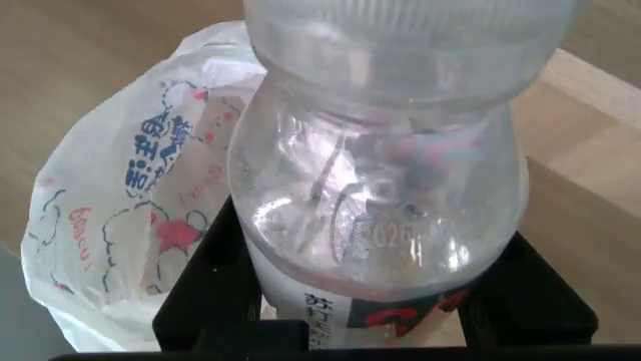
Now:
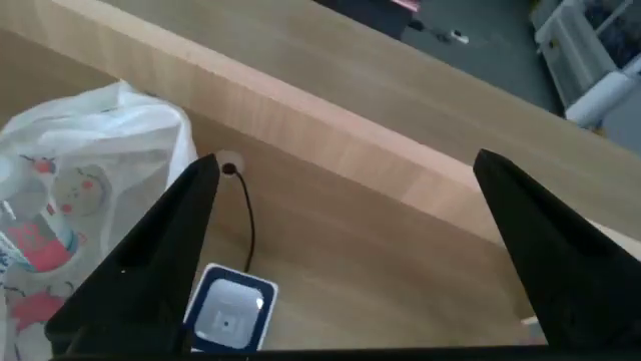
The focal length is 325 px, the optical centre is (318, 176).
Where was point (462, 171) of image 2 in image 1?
out of view
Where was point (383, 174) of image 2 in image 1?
[543, 141]
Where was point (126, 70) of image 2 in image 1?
out of view
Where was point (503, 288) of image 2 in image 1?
out of view
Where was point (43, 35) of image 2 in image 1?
out of view
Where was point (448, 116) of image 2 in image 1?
out of view
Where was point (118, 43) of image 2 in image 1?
out of view
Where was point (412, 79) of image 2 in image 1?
out of view
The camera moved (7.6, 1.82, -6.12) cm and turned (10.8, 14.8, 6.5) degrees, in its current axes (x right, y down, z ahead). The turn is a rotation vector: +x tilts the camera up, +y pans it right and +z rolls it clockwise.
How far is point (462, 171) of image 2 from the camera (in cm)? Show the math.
Match in image 1: out of view, so can't triangulate
Estimated depth: about 34.4 cm
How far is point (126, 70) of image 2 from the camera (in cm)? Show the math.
Match in image 1: out of view, so can't triangulate
Estimated depth: about 54.4 cm
